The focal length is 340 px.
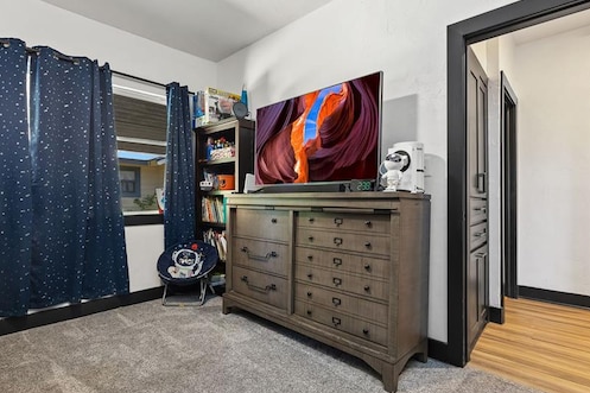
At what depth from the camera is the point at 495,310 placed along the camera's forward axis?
268cm

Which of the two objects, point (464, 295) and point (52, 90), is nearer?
point (464, 295)

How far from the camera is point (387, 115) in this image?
238 centimetres

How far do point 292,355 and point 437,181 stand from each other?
1428 millimetres

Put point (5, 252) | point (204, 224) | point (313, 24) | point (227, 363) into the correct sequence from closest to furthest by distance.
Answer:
point (227, 363)
point (5, 252)
point (313, 24)
point (204, 224)

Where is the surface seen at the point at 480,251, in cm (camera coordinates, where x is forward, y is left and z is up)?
(244, -135, -40)

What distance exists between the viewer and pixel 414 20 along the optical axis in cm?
225

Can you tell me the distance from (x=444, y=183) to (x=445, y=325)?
2.89 feet

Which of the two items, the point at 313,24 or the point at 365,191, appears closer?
the point at 365,191

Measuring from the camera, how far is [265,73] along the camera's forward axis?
11.0ft

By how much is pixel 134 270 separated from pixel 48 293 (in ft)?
2.28

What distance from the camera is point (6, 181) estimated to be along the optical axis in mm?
2415

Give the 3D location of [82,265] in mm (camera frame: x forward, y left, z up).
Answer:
(2774, 1762, -573)

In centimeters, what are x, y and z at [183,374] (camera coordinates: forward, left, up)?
(185, 62, -100)

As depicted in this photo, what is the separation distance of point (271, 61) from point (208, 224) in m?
1.80

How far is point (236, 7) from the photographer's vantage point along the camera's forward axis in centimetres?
282

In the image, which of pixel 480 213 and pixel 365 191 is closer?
pixel 365 191

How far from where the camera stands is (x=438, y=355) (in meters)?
2.06

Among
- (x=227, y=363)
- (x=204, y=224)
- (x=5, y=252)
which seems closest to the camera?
(x=227, y=363)

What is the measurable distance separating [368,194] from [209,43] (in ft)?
8.36

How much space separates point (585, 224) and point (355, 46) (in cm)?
262

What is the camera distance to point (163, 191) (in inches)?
135

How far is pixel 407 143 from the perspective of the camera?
2.04 metres
